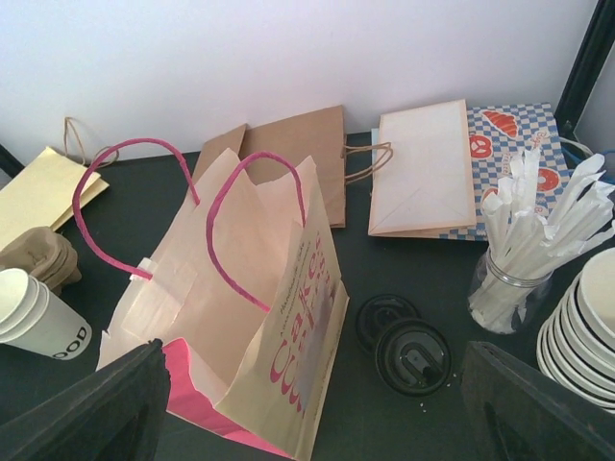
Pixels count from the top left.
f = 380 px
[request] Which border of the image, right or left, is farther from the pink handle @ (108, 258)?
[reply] right
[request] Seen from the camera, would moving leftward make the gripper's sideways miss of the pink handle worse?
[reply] no
